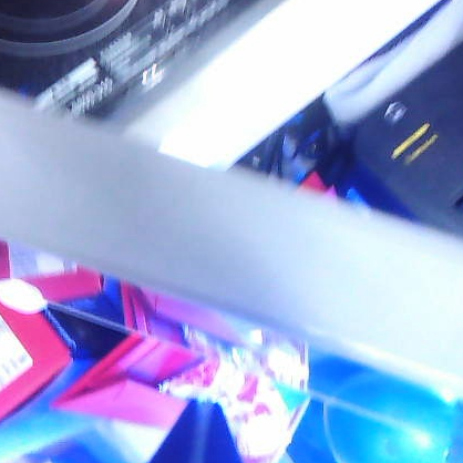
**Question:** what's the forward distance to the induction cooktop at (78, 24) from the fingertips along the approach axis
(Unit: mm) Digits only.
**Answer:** 325

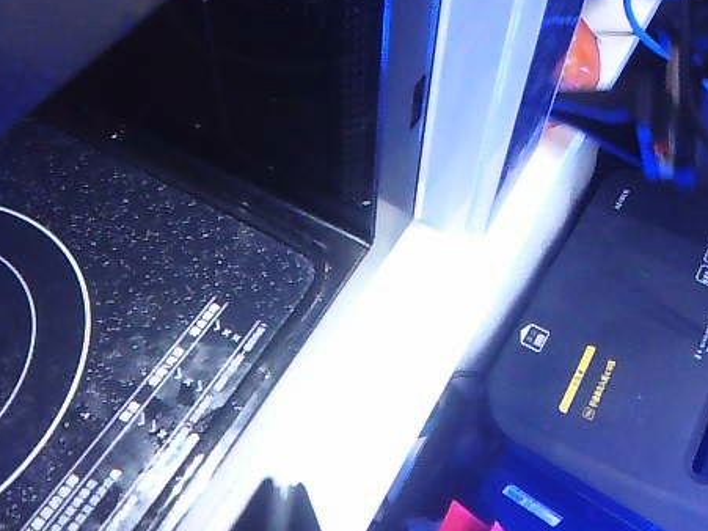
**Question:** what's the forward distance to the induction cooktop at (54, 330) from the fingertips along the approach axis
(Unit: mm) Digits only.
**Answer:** 155

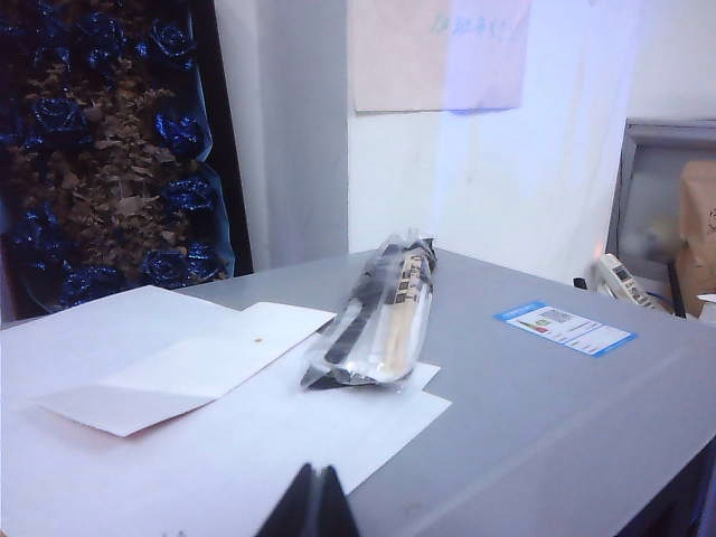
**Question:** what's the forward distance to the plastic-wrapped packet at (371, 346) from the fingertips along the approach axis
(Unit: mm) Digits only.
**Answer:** 129

